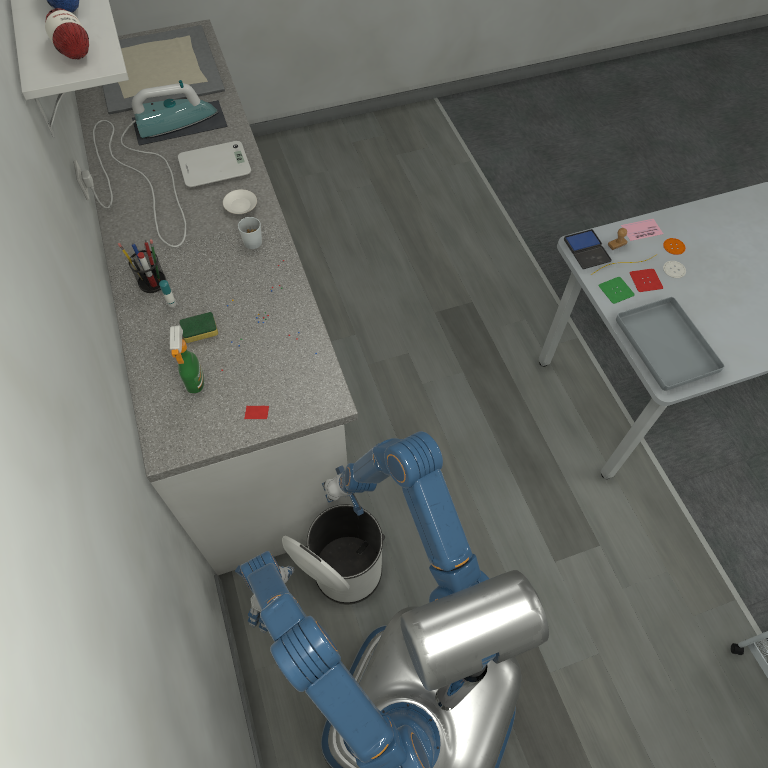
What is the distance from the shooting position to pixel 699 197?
3.52 m

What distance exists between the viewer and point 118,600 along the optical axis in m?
1.16

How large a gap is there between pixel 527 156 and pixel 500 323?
1.14 m

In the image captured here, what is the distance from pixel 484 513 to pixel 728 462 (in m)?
1.03

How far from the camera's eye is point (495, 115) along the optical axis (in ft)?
12.58

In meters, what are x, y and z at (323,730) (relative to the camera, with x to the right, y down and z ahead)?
(-0.189, 1.081, 2.118)

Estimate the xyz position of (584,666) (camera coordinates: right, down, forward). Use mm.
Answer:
(691, 974, 2339)

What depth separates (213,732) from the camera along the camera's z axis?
1.62 metres

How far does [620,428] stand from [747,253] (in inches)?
33.18

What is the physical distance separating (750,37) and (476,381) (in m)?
3.17

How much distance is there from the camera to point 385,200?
3.48 meters

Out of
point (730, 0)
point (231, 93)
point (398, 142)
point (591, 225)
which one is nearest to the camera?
point (231, 93)

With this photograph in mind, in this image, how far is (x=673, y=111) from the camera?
12.703 feet

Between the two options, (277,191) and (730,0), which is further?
(730,0)

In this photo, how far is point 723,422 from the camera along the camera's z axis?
2839mm

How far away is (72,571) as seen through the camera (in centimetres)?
97.9

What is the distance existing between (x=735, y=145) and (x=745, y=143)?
0.205ft

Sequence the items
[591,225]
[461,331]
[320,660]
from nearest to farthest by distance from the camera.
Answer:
[320,660]
[461,331]
[591,225]

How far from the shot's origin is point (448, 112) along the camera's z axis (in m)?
3.84

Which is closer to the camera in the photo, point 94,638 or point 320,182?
point 94,638

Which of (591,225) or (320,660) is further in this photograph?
(591,225)

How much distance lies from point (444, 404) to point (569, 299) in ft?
2.22

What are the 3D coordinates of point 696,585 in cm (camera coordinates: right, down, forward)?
(114.5, 73.8, 248.7)
